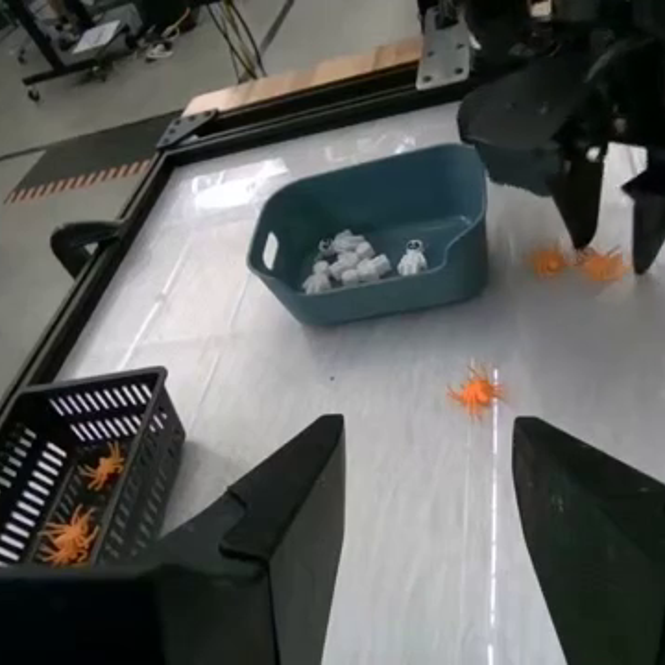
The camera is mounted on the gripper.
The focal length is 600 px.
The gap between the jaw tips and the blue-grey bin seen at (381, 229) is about 35cm.
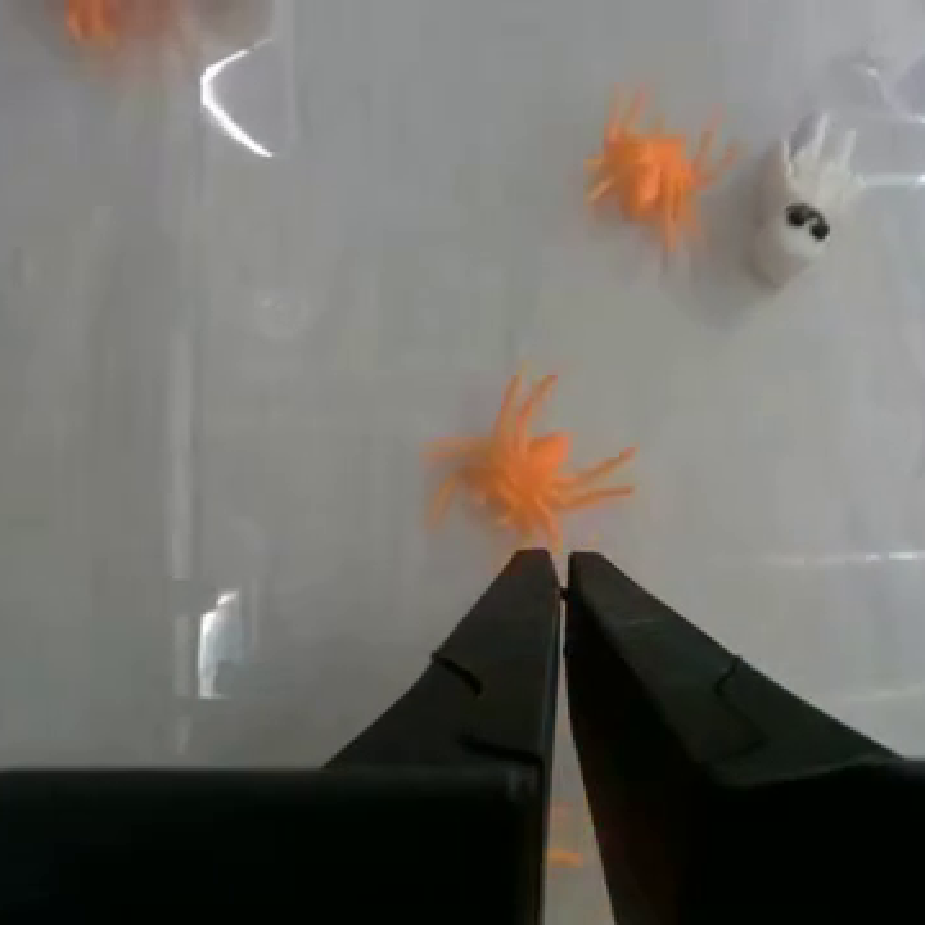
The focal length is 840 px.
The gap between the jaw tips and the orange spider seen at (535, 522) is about 3cm.
